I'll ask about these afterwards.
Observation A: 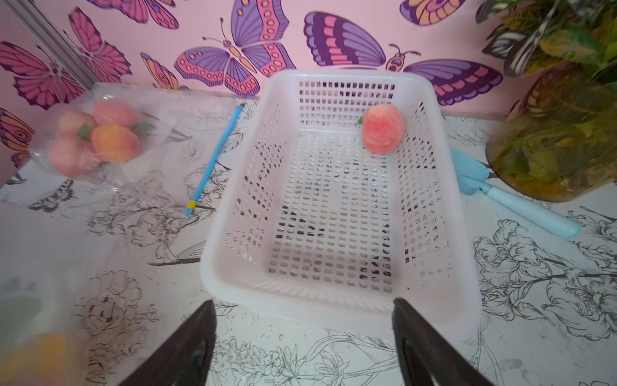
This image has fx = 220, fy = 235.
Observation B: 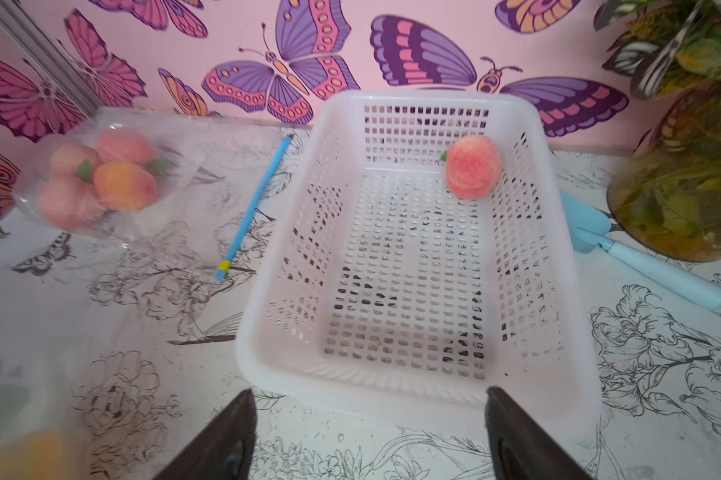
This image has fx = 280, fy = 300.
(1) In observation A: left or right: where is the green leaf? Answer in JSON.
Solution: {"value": "left"}
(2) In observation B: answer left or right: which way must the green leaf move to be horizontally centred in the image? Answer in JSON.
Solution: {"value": "right"}
